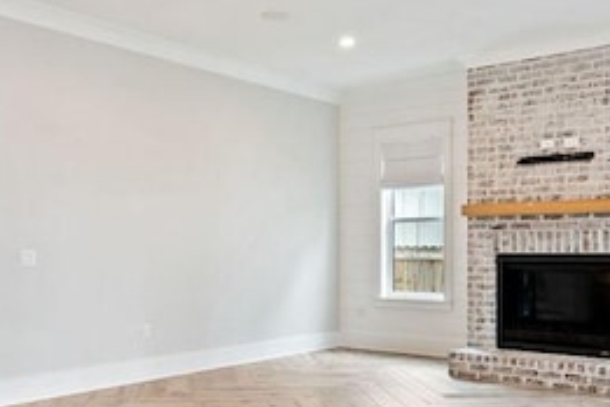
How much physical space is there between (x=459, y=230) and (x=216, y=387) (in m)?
3.11

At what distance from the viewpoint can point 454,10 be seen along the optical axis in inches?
233

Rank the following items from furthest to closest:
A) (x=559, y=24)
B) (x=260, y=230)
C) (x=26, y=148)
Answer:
(x=260, y=230) → (x=559, y=24) → (x=26, y=148)

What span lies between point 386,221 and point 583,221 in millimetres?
2258

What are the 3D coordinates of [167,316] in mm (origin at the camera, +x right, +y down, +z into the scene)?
(-1226, 1006, 6382)

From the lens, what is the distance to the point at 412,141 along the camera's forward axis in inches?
318

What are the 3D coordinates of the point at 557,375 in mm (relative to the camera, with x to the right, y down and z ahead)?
(2025, 1407, 6106)

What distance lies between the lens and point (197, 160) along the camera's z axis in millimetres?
6792

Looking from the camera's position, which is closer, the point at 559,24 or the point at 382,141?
the point at 559,24

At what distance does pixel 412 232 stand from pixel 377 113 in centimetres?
138

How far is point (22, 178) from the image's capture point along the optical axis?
5.30 meters

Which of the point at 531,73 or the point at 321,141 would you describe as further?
the point at 321,141

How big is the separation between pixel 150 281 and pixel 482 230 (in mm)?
3099

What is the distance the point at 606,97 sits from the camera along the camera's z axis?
6.53 m

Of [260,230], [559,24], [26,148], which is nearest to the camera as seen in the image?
[26,148]

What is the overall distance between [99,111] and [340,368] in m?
3.21

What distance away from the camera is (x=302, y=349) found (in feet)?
25.9

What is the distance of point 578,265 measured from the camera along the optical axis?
6586 mm

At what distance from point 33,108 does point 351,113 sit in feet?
13.3

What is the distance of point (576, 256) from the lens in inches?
259

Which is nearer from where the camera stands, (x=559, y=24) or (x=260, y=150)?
(x=559, y=24)

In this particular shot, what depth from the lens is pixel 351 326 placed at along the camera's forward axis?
8383 millimetres

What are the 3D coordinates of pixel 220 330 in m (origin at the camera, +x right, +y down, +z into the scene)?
(-0.81, 1.22, 6.91)
